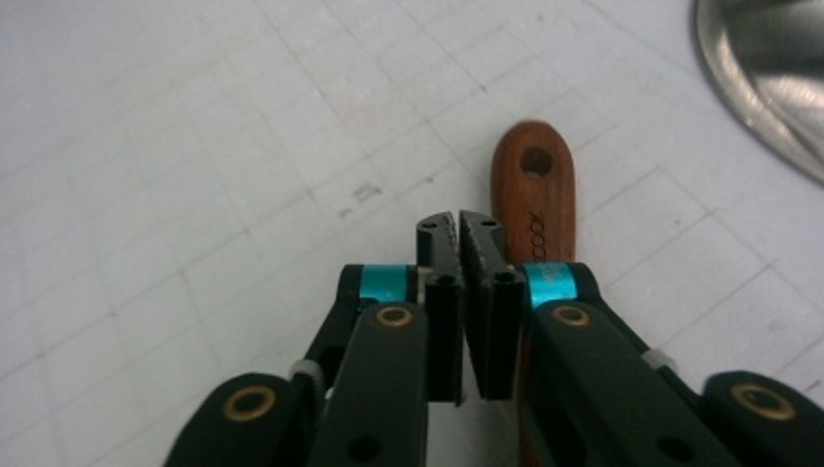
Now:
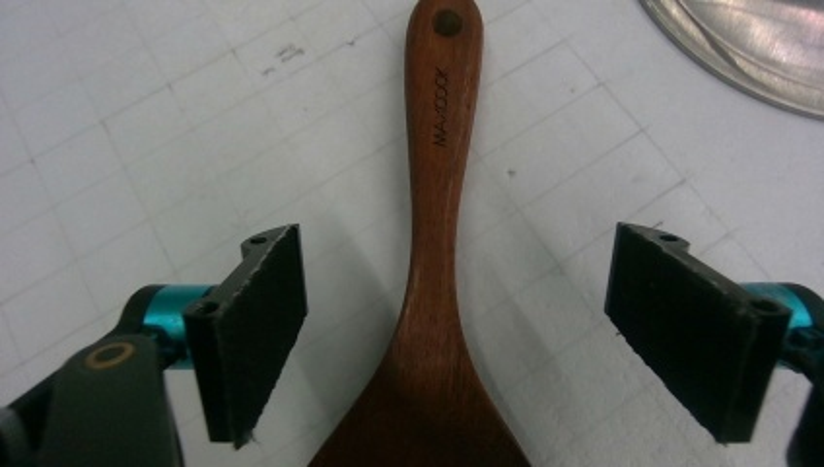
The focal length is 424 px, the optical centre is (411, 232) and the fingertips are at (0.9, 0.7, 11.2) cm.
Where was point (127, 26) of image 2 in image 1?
[208, 171]
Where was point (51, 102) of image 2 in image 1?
[134, 251]
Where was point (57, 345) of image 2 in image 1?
out of view
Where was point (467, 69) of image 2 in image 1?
[563, 211]
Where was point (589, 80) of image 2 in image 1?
[695, 210]
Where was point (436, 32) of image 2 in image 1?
[525, 171]
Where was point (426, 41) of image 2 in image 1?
[516, 183]
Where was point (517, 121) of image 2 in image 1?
[619, 259]
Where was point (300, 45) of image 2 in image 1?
[377, 184]
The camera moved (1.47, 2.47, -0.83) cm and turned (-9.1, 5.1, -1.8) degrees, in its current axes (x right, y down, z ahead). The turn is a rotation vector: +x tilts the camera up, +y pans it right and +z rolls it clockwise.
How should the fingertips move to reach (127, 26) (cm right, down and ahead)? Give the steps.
Match in image 1: (208, 171)
Lens distortion: small
With the camera's turn undone = (208, 171) rotated by (9.1, -5.1, 1.8) degrees = (153, 87)
Disparity in y = 87 - 26 = 61 px
Pixels from centre = 87 - 232 = -145 px
Depth = (focal length * move down - pixels from centre * move ahead) / disparity = (424 * 2.47 - (-145) * (-0.83)) / 61 = (1047.28 - 120.35) / 61 = 926.93 / 61 = 15.2 cm
Right of the camera: about -10.3 cm
Down from the camera: about -7.5 cm
Offset = (right, down, depth) - fingertips = (-10.3, -7.5, 15.2) - (0.9, 0.7, 11.2) = (-11.2, -8.2, 4.0) cm
Would the fingertips close on that exact spot? no
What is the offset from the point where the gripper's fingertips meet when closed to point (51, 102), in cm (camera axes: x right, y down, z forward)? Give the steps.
Match in image 1: (134, 251)
Lens distortion: small
With the camera's turn undone = (134, 251) rotated by (9.1, -5.1, 1.8) degrees = (75, 172)
Disparity in y = 172 - 102 = 70 px
Pixels from centre = 172 - 232 = -60 px
Depth = (focal length * move down - pixels from centre * move ahead) / disparity = (424 * 2.47 - (-60) * (-0.83)) / 70 = (1047.28 - 49.8) / 70 = 997.48 / 70 = 14.2 cm
Right of the camera: about -12.2 cm
Down from the camera: about -4.4 cm
Offset = (right, down, depth) - fingertips = (-12.2, -4.4, 14.2) - (0.9, 0.7, 11.2) = (-13.1, -5.1, 3.0) cm
Would the fingertips close on that exact spot? no
